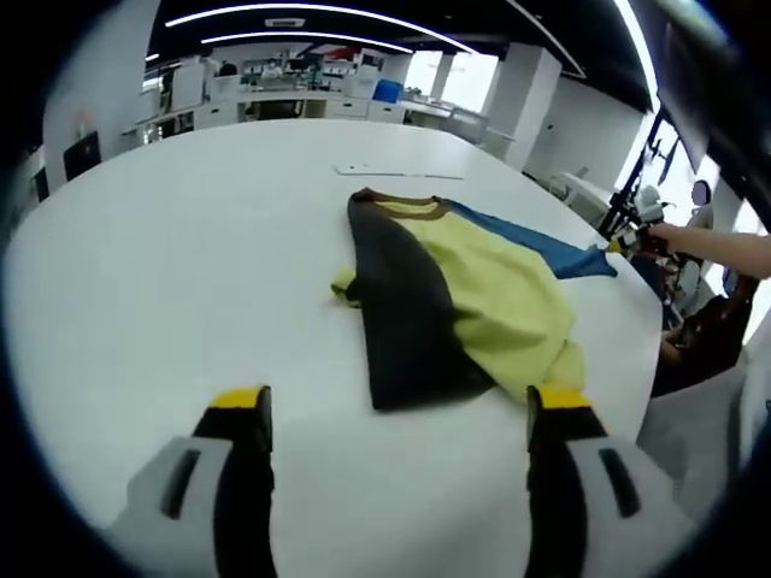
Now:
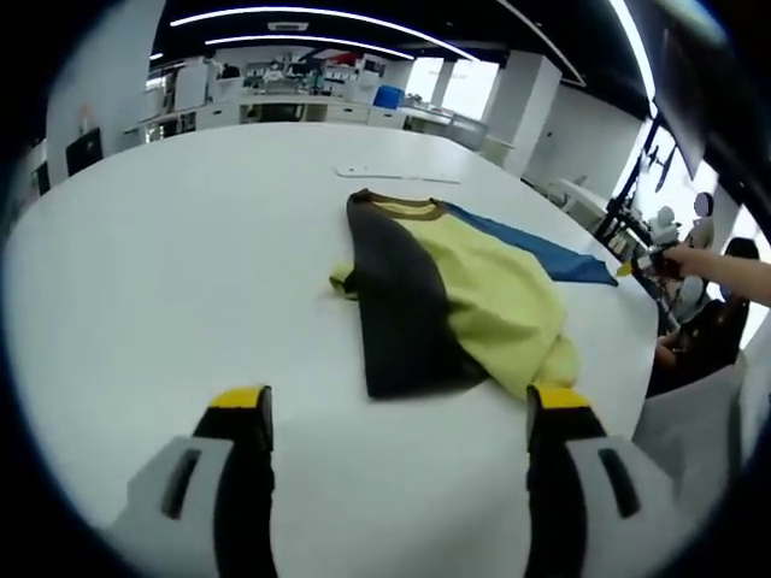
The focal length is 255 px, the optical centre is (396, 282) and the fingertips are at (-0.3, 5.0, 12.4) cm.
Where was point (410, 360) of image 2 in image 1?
[415, 370]
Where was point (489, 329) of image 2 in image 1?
[496, 337]
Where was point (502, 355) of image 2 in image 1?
[509, 362]
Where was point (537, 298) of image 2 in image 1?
[545, 302]
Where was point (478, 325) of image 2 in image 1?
[485, 333]
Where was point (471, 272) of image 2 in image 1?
[476, 275]
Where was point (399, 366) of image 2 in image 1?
[403, 375]
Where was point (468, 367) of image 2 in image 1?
[473, 375]
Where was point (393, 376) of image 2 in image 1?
[397, 384]
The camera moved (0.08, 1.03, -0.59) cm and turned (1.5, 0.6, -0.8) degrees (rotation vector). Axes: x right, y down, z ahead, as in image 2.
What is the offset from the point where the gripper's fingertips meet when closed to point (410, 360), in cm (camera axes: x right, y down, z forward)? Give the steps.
Same point in image 1: (415, 370)
Lens distortion: small
Corrected for the turn = (415, 370) rotated by (-1.5, -0.6, 0.8) degrees = (411, 378)
Disparity in y = 378 − 360 = 18 px
Pixels from centre = 378 − 282 = 96 px
Depth = (focal length × move down − pixels from centre × move ahead) ÷ disparity = (255 × 1.03 − 96 × (-0.59)) ÷ 18 = (262.65 − (-56.64)) ÷ 18 = 319.29 ÷ 18 = 17.7 cm
Right of the camera ≈ 1.0 cm
Down from the camera ≈ 5.6 cm
From the fingertips = (right, down, depth) − fingertips = (1.0, 5.6, 17.7) − (-0.3, 5.0, 12.4) = (1.3, 0.6, 5.3) cm
If I closed now, would that point be between the fingertips? no
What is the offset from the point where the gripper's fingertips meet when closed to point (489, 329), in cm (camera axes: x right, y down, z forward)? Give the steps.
Same point in image 1: (496, 337)
Lens distortion: small
Corrected for the turn = (496, 337) rotated by (-1.5, -0.6, 0.8) degrees = (493, 345)
Disparity in y = 345 − 329 = 16 px
Pixels from centre = 345 − 282 = 63 px
Depth = (focal length × move down − pixels from centre × move ahead) ÷ disparity = (255 × 1.03 − 63 × (-0.59)) ÷ 16 = (262.65 − (-37.17)) ÷ 16 = 299.82 ÷ 16 = 18.7 cm
Right of the camera ≈ 7.3 cm
Down from the camera ≈ 3.6 cm
From the fingertips = (right, down, depth) − fingertips = (7.3, 3.6, 18.7) − (-0.3, 5.0, 12.4) = (7.6, -1.4, 6.3) cm
If I closed now, would that point be between the fingertips? no
